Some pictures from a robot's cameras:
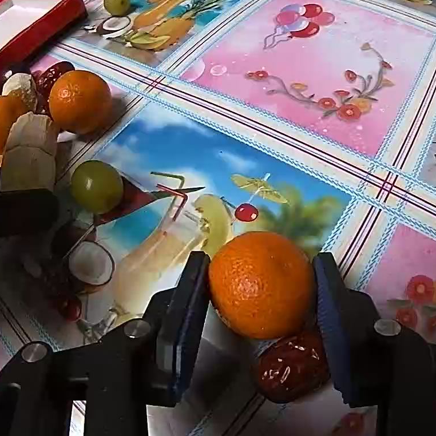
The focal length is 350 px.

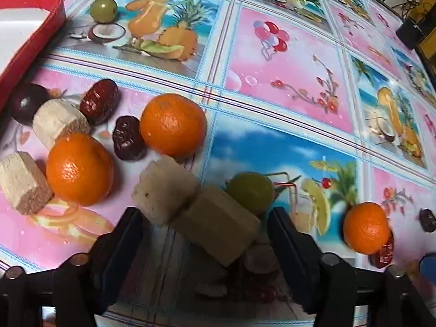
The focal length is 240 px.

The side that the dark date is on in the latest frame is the left.
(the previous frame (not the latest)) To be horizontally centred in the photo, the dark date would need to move left.
